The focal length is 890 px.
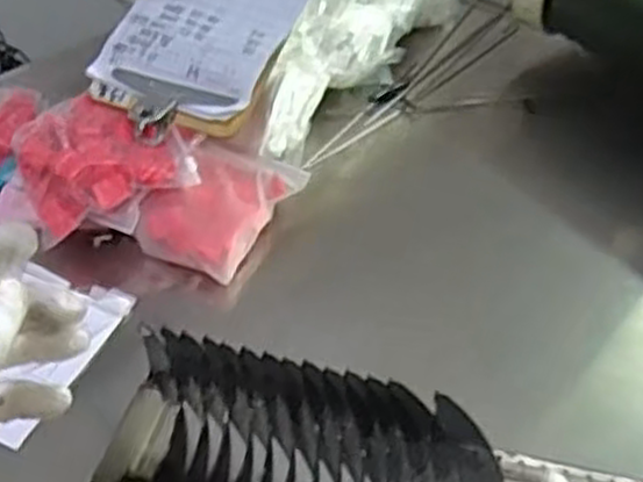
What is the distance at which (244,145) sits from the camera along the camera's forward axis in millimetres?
752

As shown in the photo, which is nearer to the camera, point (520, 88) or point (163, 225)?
point (163, 225)

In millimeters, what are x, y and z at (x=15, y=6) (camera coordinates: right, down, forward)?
(-589, -453, 1655)

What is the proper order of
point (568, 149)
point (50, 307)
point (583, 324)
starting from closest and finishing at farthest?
point (50, 307) < point (583, 324) < point (568, 149)

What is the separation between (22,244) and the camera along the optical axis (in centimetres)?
35.7

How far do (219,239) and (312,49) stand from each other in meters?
0.199

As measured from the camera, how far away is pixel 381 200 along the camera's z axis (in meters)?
0.789

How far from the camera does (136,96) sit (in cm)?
70.5

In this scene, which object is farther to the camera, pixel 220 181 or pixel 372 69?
pixel 372 69

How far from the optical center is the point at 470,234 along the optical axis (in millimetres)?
758

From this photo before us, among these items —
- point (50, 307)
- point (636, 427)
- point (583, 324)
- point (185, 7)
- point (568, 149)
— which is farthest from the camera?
point (568, 149)

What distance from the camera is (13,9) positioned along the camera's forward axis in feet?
5.421

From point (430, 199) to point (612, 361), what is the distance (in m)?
0.217

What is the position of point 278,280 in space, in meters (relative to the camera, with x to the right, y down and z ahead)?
(-0.035, 0.032, 0.722)

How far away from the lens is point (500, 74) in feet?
2.928

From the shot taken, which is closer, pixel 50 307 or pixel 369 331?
pixel 50 307

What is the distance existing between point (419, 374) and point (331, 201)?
7.76 inches

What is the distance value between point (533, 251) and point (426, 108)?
7.67 inches

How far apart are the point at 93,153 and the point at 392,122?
0.292 metres

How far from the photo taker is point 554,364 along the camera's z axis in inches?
25.66

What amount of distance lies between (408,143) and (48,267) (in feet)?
1.130

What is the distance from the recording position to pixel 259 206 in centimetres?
70.6

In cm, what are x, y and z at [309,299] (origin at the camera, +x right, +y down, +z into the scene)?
(-1.0, 4.6, 71.0)
